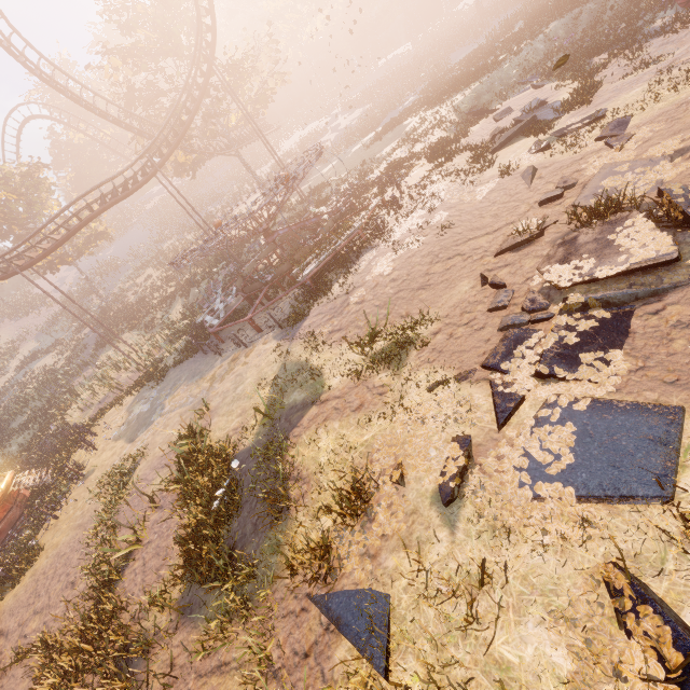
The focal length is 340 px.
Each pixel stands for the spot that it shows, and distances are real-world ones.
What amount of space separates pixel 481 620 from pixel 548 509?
61.8 inches

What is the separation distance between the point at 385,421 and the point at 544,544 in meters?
3.31

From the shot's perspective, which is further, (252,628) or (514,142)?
(514,142)

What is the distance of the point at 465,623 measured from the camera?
3.89 m

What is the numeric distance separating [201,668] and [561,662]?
17.1ft

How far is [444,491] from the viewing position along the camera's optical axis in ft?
16.7

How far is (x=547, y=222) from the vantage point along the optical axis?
29.1 ft

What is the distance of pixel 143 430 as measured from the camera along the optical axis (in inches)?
586

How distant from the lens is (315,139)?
5012 cm

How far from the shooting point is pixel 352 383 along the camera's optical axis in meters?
8.74

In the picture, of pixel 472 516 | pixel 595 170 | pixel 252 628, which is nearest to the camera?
pixel 472 516

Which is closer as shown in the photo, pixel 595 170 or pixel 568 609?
pixel 568 609

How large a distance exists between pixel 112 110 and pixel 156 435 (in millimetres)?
84752

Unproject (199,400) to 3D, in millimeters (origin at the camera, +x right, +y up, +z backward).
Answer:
(-5763, -2207, -13711)

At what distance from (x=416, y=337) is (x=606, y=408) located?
415cm

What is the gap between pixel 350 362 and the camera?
370 inches

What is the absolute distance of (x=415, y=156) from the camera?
1989cm

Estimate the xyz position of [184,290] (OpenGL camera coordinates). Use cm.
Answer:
(-1489, 506, -3209)

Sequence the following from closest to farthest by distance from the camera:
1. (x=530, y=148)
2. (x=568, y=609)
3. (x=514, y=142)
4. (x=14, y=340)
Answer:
(x=568, y=609) < (x=530, y=148) < (x=514, y=142) < (x=14, y=340)

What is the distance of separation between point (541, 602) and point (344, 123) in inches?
2224

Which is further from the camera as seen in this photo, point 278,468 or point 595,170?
point 595,170

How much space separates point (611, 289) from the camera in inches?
248

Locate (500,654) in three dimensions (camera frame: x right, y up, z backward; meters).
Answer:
(1.59, -3.17, -3.53)
